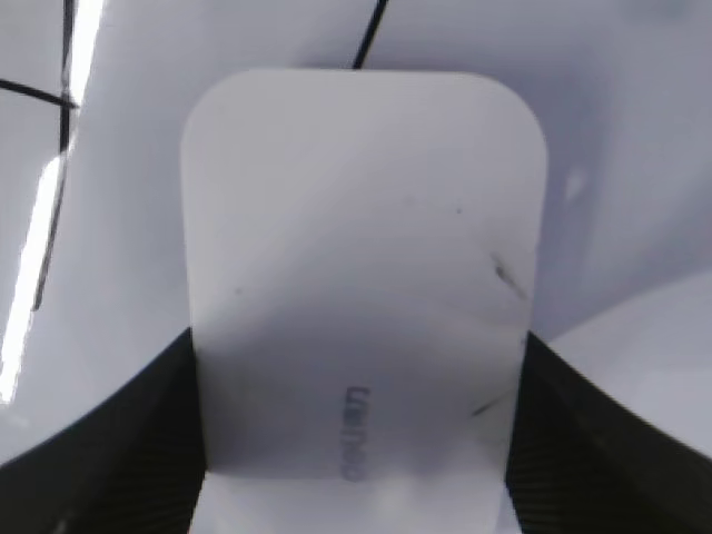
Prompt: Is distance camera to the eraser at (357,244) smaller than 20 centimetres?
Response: Yes.

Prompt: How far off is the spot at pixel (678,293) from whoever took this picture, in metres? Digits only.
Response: 0.116

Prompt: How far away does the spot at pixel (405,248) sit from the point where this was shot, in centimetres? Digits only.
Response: 9.3

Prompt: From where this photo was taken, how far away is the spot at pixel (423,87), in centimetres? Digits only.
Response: 8.7

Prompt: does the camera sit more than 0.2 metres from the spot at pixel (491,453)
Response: No.

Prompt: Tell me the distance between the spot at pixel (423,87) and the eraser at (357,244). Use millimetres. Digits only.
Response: 28

